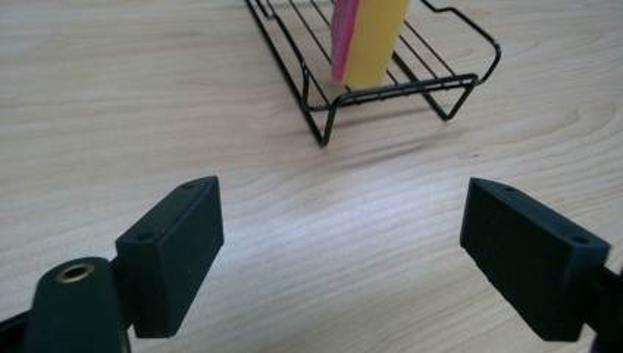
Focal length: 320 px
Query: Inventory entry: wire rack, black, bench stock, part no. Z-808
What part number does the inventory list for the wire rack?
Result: The wire rack's part number is Z-808.
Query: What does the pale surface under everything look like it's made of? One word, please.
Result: Wood
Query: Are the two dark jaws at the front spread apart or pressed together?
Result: Spread apart
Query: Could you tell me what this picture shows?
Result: A gripper's two dark jaws are held open over a pale wood-grain surface, with a pink and yellow sponge-like block on a black wire rack beyond them.
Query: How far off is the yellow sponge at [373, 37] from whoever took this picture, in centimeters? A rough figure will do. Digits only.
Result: 17
